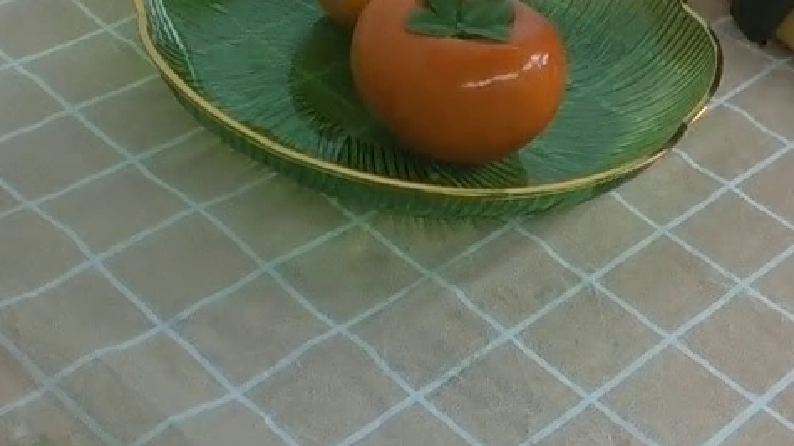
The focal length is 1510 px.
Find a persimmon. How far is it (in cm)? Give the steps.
Location: (459, 59)
Edges: (352, 36), (558, 105)
Apparent size = √((558 − 352)² + (105 − 36)²) = 217 px
Actual size ≈ 8.8 cm
Distance = focal length × actual size / apparent size = 1510 × 8.8 / 217 = 61.2 cm
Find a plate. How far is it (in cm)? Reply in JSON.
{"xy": [245, 47], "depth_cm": 70.2}
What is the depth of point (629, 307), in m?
0.61
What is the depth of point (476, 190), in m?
0.58
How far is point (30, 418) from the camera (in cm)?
51.5
